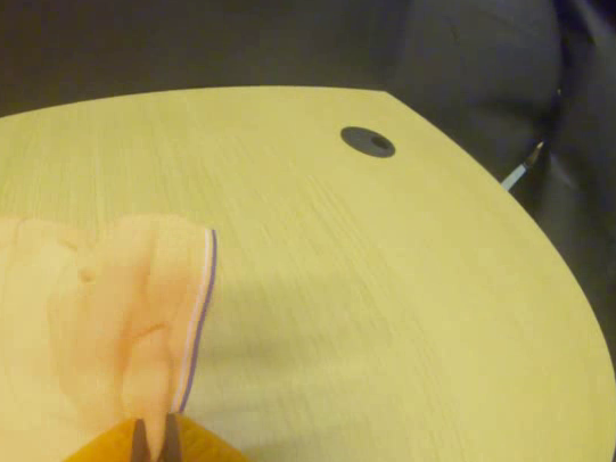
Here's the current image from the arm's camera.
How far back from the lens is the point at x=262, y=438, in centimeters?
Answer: roughly 13.1 cm
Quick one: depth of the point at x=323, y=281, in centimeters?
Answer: roughly 20.1 cm
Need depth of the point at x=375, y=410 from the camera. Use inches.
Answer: roughly 6.1 in
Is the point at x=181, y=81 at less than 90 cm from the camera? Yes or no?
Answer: yes
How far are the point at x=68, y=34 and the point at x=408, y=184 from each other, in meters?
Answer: roughly 0.360 m
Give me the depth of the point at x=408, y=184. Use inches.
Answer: roughly 12.0 in
